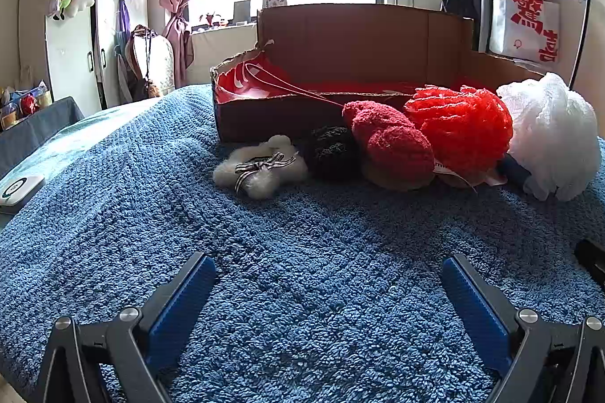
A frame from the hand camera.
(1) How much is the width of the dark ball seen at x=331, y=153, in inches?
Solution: 1.5 in
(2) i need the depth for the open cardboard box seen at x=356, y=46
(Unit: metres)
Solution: 0.413 m
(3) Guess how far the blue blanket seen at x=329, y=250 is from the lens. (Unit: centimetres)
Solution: 12.6 cm
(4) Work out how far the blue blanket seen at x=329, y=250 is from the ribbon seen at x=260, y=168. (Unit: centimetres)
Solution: 7.6 cm
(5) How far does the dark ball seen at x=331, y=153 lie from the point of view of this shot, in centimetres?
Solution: 17.3 cm
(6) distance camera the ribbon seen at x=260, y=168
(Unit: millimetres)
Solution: 173 mm
